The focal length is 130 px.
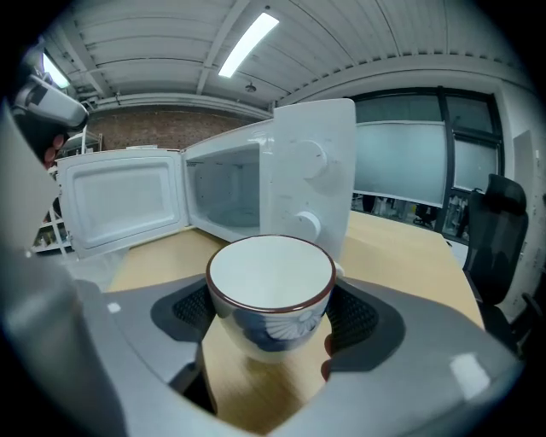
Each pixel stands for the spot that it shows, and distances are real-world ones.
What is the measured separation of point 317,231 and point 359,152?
2462 mm

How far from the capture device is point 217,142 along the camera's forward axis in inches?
9.43

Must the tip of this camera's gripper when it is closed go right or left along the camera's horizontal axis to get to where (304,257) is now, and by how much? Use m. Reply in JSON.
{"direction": "right", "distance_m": 0.025}

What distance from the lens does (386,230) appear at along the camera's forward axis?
1.323ft

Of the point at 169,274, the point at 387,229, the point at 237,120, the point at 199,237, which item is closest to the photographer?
the point at 169,274

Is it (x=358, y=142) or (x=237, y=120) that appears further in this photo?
(x=237, y=120)

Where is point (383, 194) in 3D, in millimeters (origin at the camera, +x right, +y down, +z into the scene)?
(1718, -348, 1667)

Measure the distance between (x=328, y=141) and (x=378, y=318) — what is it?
0.141m

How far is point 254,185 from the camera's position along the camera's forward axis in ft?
1.743

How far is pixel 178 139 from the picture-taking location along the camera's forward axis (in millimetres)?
1984

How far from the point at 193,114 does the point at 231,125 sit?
0.850m

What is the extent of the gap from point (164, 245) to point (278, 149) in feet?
1.160

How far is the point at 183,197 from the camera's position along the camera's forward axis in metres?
0.348

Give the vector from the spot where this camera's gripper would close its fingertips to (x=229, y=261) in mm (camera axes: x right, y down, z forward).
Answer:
(-18, -27, -35)

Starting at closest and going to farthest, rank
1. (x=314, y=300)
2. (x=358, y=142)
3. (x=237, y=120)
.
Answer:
(x=314, y=300) < (x=358, y=142) < (x=237, y=120)

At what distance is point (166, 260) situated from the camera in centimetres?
22.4

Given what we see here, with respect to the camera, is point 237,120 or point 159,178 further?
point 237,120

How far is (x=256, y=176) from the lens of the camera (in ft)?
1.712

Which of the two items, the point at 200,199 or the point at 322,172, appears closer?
the point at 322,172

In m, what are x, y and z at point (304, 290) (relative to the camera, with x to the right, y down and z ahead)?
(0.014, 0.035, 0.056)

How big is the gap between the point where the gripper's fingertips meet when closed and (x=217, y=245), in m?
0.238

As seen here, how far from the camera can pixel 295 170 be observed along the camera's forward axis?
0.141 meters

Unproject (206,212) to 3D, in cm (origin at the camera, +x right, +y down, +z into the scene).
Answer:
(-22.4, -1.4, 40.4)

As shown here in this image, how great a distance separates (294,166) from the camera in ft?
0.459

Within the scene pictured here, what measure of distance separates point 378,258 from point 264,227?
27.9cm

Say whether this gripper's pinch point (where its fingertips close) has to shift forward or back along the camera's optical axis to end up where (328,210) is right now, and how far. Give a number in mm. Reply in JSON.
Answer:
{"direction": "forward", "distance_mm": 24}

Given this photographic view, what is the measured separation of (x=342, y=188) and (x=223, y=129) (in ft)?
10.426
